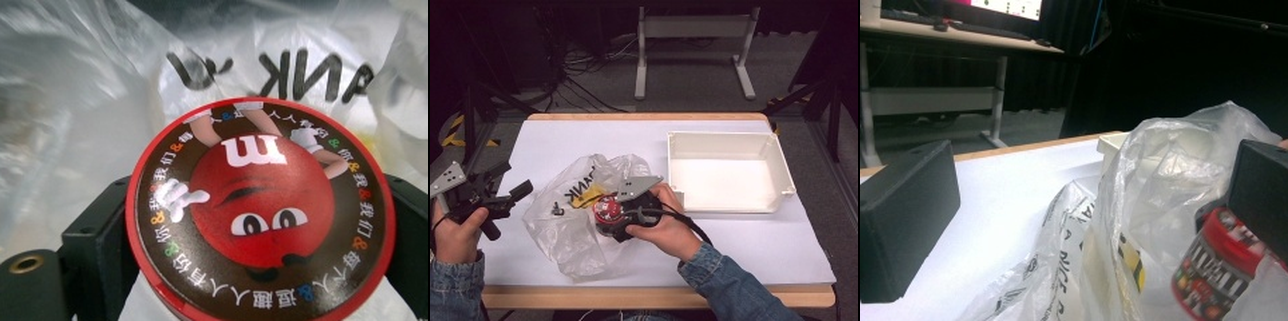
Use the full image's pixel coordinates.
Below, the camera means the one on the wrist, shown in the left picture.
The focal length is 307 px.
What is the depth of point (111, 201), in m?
0.072
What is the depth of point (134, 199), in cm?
6.6
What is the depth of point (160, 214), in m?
0.062
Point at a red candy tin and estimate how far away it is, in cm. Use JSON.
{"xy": [260, 211], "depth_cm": 6.0}
